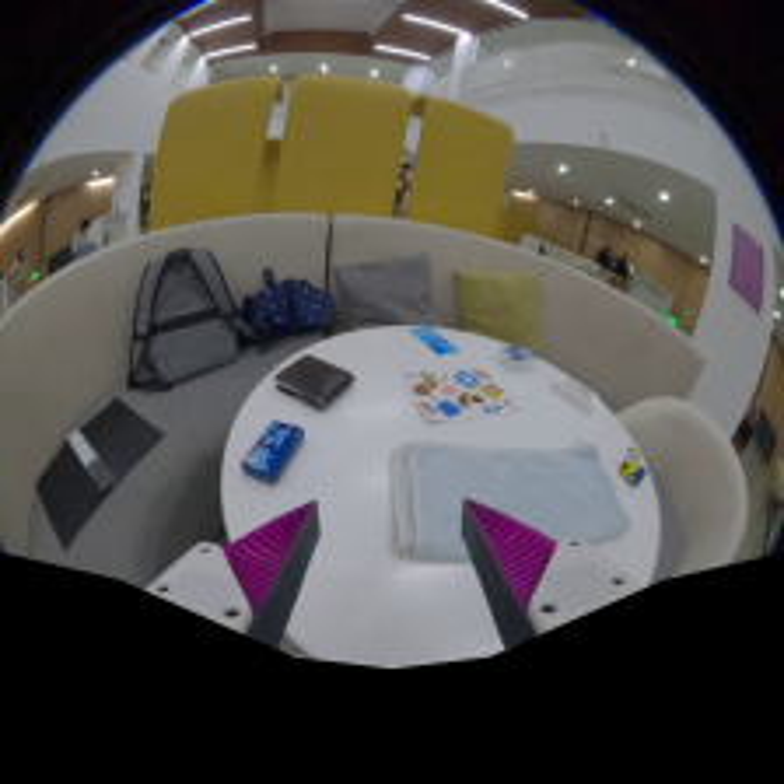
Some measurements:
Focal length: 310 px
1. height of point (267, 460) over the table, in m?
Roughly 0.022 m.
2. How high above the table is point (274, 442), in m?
Roughly 0.022 m.
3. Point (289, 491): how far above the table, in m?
Roughly 0.000 m.
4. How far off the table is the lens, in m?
Roughly 0.331 m.
